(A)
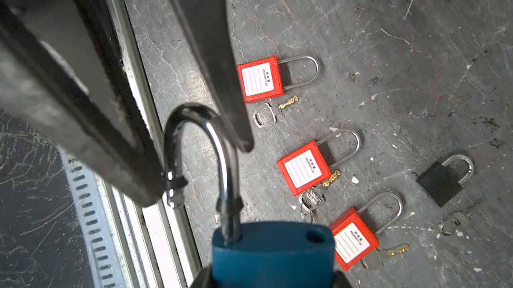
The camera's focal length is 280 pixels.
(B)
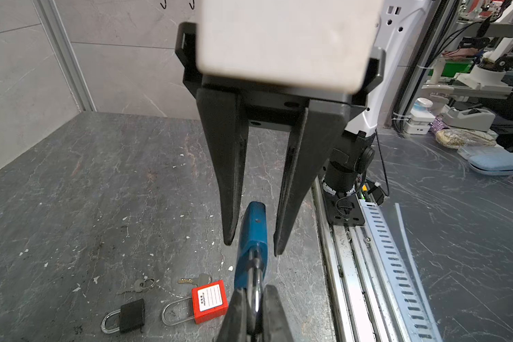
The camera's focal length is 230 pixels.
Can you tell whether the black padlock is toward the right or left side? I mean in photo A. Right
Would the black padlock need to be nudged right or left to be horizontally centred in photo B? Right
